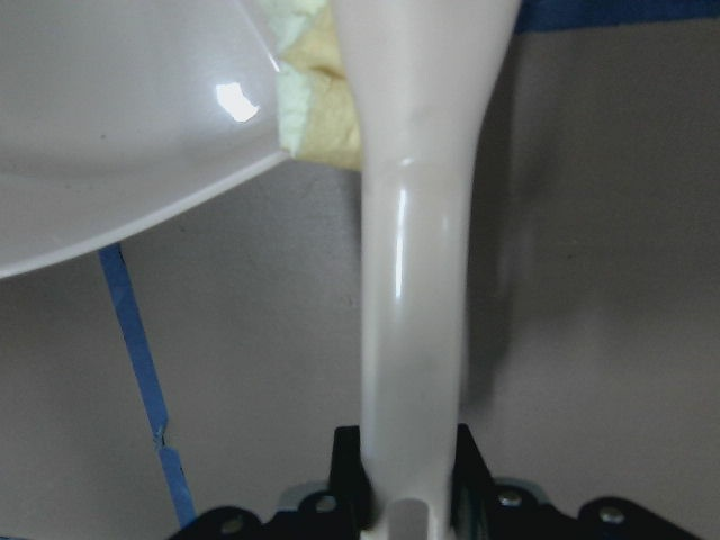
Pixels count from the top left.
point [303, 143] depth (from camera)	4.8 in
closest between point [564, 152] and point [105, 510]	point [564, 152]
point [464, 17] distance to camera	3.9 in
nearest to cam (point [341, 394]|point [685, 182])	point [685, 182]
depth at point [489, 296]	6.8 in
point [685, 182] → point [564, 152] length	1.4 in
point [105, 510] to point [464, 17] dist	10.6 in
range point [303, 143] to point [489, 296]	3.4 in
